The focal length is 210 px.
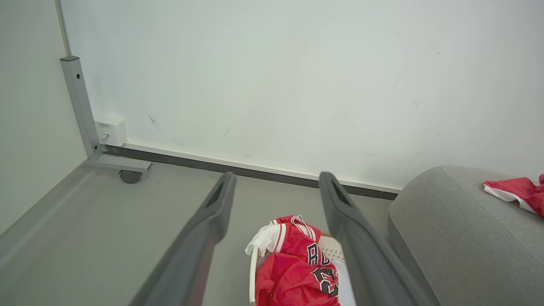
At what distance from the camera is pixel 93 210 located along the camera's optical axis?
0.595 m

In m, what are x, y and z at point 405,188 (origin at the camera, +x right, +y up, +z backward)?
(0.432, -0.088, -0.662)

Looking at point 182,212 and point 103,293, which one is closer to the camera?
point 103,293

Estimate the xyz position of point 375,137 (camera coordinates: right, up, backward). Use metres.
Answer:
(0.392, 0.093, -0.783)

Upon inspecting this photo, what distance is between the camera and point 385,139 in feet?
2.590

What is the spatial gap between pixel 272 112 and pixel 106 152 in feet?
2.082

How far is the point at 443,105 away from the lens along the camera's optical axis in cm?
71.3

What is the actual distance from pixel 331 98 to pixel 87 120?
76.1 cm

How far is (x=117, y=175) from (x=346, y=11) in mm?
910

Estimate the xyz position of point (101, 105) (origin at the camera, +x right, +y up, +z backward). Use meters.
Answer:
(-0.595, 0.199, -0.702)

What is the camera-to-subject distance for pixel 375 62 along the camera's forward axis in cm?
63.8

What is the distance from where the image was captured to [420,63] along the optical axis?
0.638 m

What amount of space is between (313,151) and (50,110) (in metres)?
0.791

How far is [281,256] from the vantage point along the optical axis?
474mm

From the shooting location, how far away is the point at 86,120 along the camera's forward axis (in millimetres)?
589

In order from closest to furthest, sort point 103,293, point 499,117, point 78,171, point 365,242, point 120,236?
point 365,242
point 103,293
point 120,236
point 78,171
point 499,117

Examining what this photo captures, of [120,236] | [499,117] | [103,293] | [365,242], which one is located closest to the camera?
[365,242]

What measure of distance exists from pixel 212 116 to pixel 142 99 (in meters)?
0.240

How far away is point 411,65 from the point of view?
2.108 ft

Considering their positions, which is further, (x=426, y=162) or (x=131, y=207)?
(x=426, y=162)

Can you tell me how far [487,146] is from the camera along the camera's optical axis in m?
0.807

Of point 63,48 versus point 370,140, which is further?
point 370,140

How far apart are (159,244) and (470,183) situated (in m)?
0.839
